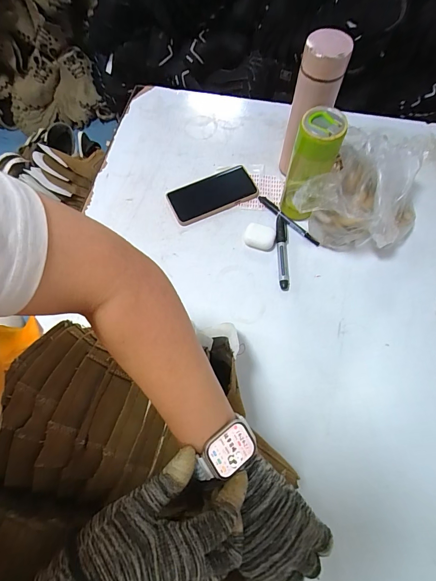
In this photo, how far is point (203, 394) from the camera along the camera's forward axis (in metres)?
0.29

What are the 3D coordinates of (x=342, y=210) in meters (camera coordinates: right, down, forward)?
(0.183, -0.117, 0.482)

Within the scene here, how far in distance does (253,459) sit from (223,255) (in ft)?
1.15

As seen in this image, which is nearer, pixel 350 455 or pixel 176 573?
pixel 176 573

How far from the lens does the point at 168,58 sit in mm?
1413

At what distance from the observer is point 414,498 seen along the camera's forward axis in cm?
44.1

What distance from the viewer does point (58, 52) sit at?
1710 millimetres

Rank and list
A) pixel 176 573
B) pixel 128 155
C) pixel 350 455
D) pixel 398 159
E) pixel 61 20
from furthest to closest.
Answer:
pixel 61 20
pixel 128 155
pixel 398 159
pixel 350 455
pixel 176 573

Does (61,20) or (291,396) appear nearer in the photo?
(291,396)

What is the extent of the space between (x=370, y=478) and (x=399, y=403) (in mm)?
114

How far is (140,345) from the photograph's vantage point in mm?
263

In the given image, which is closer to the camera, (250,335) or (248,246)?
(250,335)

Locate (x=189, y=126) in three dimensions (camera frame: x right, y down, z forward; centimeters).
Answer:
(-6.2, -35.4, 71.1)

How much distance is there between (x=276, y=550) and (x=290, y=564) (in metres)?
0.02

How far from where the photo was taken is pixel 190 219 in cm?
61.2

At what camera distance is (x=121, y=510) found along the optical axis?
25.5 centimetres

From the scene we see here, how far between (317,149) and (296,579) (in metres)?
0.49

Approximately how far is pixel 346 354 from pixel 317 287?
4.72 inches

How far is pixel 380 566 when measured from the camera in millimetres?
410

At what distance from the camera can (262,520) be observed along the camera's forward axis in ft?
0.96

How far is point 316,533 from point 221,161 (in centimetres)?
61.6

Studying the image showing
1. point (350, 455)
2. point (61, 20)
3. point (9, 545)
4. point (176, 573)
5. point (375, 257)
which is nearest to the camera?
point (176, 573)

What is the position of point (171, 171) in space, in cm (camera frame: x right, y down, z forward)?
(-9.3, -24.0, 66.4)
